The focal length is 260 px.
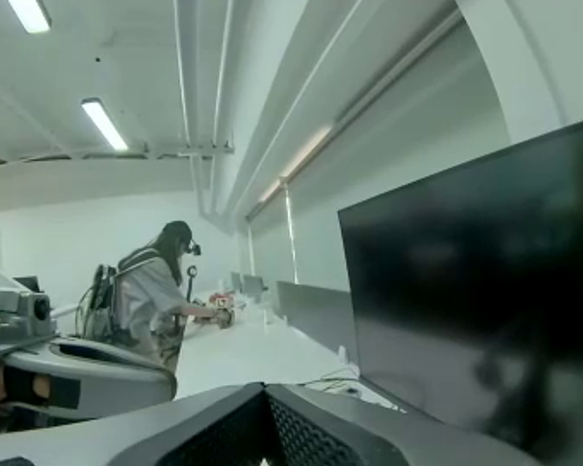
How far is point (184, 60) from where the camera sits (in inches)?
38.42

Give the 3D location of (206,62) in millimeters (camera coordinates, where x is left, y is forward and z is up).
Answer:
(793, 2220, 1685)

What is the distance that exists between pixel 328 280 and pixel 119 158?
4.081 meters

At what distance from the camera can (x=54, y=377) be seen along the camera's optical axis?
0.094 m

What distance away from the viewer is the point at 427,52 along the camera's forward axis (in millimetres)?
717

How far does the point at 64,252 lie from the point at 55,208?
2.554ft

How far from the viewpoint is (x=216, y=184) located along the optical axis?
2.945 metres

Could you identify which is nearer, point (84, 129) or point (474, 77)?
point (474, 77)

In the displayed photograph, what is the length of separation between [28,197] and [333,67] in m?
4.983

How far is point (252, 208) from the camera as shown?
10.496 feet

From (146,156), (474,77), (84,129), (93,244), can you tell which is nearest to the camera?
(474,77)

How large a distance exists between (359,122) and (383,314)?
38.18 inches

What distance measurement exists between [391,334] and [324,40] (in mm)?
1099

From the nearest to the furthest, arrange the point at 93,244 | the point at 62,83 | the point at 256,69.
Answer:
the point at 256,69 < the point at 62,83 < the point at 93,244

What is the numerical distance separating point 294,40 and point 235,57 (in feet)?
0.851

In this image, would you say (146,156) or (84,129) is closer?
(84,129)

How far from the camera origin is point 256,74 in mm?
1404

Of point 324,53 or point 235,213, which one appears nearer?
point 324,53

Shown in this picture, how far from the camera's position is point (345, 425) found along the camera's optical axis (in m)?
0.065

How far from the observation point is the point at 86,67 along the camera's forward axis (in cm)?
200.6

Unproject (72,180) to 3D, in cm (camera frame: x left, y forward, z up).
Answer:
(357.7, 341.2, 93.4)

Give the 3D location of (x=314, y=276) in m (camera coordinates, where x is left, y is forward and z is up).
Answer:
(-0.160, 1.745, -0.296)

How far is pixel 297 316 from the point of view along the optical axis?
3.999 ft
